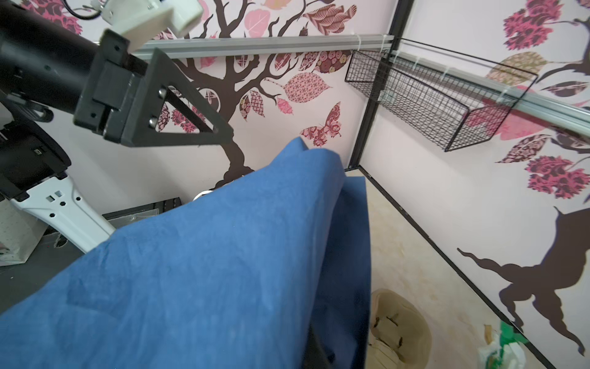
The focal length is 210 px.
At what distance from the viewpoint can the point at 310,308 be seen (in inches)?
2.71

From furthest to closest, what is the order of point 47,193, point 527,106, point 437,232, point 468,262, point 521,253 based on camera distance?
point 437,232
point 468,262
point 521,253
point 527,106
point 47,193

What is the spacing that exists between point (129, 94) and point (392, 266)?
66.4cm

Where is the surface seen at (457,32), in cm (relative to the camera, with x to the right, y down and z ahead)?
(41.5, -32.8, 50.3)

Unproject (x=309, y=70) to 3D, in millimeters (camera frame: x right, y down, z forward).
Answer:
(66, -298, 619)

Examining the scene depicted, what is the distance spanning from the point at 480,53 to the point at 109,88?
2.252ft

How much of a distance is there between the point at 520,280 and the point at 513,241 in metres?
0.09

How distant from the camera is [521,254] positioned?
48.6 cm

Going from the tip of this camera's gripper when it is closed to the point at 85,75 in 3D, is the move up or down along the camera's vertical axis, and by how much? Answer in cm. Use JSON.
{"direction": "up", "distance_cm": 11.8}

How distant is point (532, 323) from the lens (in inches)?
19.25

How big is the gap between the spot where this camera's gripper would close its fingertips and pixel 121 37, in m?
0.18

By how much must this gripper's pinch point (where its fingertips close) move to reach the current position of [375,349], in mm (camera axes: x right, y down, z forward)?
(143, 212, 243)

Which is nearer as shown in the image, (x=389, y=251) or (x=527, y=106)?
(x=527, y=106)

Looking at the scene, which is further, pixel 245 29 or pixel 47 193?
pixel 245 29

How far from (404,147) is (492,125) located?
0.793 feet

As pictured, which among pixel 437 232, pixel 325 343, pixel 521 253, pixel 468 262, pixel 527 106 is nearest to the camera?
pixel 325 343

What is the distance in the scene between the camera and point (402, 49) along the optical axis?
630 millimetres

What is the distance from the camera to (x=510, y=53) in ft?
1.41

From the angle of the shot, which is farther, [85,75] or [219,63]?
[219,63]

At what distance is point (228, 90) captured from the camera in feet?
1.87

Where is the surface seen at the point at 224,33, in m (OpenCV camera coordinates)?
(-0.149, -0.316, 0.488)

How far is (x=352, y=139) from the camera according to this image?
860mm

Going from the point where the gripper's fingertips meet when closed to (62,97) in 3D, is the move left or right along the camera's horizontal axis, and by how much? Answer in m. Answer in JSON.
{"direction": "left", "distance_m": 0.161}

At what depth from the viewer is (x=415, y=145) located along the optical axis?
67.3 centimetres

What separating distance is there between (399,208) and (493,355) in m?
0.49

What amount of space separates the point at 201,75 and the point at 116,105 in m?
0.45

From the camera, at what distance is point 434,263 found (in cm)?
59.6
